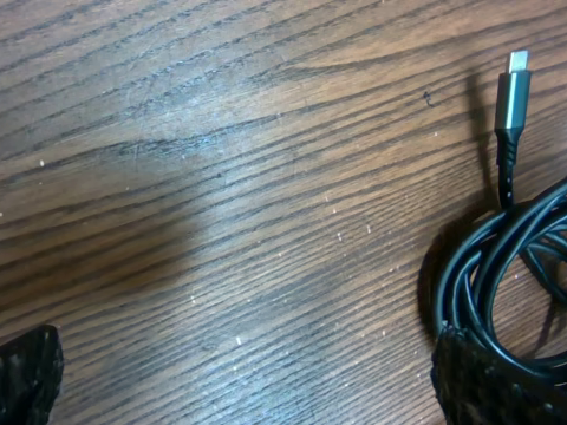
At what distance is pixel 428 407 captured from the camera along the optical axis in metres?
0.17

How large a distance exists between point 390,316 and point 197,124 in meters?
0.11

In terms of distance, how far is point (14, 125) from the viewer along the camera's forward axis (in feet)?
0.36

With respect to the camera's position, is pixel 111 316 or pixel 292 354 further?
pixel 292 354

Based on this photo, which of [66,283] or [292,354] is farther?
[292,354]

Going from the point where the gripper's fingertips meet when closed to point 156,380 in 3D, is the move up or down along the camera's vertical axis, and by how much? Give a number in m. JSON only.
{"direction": "down", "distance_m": 0.024}

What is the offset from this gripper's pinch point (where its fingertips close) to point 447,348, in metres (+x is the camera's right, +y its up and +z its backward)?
(0.047, 0.002, 0.002)

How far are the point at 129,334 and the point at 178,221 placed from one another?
0.135 feet

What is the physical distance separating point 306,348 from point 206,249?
0.06 m

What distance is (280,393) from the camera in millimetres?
144

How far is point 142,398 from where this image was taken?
0.13m

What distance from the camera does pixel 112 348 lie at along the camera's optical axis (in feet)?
0.40

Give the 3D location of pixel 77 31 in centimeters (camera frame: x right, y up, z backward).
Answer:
(-6.4, 5.6, -11.4)

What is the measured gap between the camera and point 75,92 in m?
0.12

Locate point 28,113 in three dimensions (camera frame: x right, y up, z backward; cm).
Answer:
(-7.7, 3.0, -11.0)

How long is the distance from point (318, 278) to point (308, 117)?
0.196ft

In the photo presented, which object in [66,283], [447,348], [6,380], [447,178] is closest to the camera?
[6,380]

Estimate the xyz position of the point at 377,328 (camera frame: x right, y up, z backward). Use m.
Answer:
(0.037, -0.046, -0.156)

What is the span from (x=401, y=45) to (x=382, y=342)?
118 millimetres

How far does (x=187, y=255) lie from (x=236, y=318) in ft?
0.10

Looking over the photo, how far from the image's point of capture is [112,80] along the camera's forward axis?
0.12 meters

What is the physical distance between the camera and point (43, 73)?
111mm

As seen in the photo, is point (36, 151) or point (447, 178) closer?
point (36, 151)

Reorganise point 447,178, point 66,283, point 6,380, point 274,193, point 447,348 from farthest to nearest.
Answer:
point 447,178, point 274,193, point 66,283, point 447,348, point 6,380

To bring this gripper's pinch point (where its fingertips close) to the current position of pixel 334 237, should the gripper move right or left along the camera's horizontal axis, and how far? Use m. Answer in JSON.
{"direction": "right", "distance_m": 0.028}

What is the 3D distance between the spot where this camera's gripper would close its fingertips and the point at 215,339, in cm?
4.4

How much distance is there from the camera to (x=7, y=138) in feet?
0.36
